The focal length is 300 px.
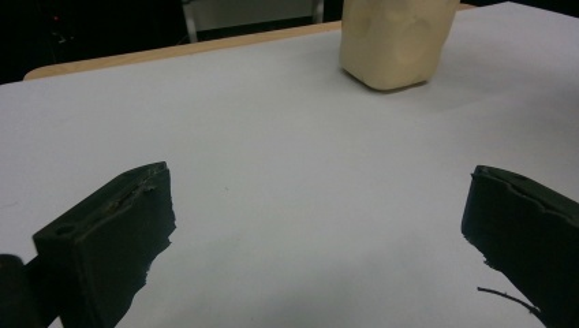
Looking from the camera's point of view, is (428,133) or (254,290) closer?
(254,290)

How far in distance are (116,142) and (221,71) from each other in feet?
0.478

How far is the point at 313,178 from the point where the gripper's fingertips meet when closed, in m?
0.093

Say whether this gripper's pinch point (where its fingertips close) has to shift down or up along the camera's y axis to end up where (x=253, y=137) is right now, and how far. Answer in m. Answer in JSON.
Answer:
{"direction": "up", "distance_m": 0.029}

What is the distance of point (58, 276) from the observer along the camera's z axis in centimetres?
5.6

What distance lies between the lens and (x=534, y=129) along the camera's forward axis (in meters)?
0.251

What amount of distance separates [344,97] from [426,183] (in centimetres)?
12.5

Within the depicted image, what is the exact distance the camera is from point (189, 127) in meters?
0.253

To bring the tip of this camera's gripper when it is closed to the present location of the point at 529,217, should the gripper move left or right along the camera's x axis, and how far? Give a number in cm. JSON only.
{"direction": "right", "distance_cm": 4.7}

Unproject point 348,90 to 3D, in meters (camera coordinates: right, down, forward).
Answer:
(0.060, -0.074, 0.300)

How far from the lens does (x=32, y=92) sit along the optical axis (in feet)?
0.988

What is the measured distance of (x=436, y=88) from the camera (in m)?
0.304

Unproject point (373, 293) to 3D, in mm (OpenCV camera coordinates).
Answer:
(42, 64, 147)

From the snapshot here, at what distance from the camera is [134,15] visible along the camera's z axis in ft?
4.737

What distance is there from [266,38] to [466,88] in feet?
0.972

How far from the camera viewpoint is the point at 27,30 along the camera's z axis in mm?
1042

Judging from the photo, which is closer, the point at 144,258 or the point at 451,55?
the point at 144,258

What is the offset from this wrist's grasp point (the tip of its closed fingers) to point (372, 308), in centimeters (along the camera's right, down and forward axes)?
(3.0, 6.1, 2.7)

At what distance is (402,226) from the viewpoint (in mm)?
176

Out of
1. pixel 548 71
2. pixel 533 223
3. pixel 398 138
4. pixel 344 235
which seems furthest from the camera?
pixel 548 71

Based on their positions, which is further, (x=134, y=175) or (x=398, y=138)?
(x=398, y=138)

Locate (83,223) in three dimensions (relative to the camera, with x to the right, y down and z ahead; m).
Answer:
(-0.041, 0.012, 0.058)

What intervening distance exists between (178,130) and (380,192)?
0.557 feet

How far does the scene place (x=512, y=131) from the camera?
248 mm

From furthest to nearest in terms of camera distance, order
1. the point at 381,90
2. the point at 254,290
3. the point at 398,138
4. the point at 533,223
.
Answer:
1. the point at 381,90
2. the point at 398,138
3. the point at 254,290
4. the point at 533,223

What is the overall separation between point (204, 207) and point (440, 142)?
18.6cm

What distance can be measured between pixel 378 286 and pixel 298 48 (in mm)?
321
